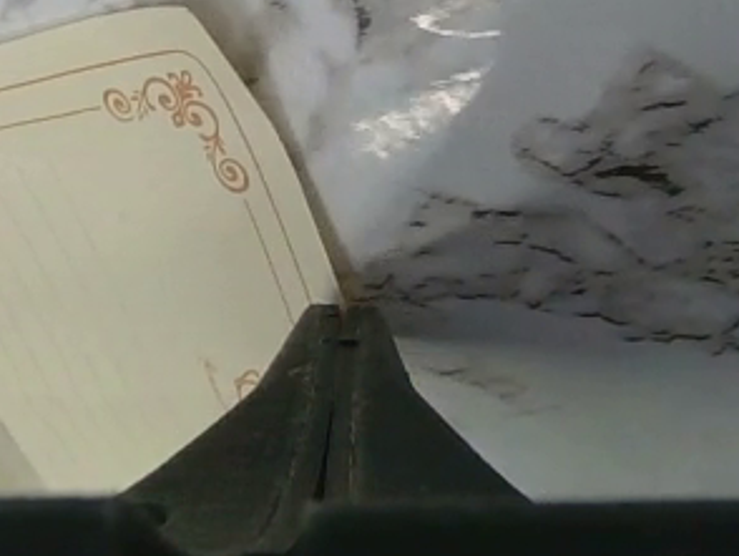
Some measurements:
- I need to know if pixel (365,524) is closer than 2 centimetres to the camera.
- no
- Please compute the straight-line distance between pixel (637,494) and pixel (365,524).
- Taking depth into account, pixel (637,494) and pixel (365,524) are 13 centimetres apart.
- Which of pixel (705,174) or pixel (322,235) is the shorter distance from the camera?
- Depth-wise, of pixel (705,174) and pixel (322,235), the nearer is pixel (705,174).
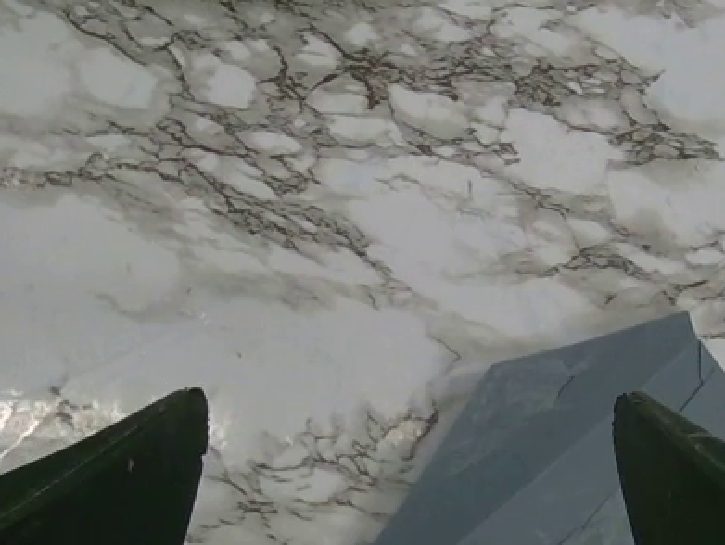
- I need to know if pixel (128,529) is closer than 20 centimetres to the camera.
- yes
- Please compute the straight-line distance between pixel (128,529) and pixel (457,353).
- Taking depth into account, pixel (128,529) and pixel (457,353) are 21 centimetres apart.
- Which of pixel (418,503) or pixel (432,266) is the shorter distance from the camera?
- Depth-wise, of pixel (418,503) and pixel (432,266), the nearer is pixel (418,503).
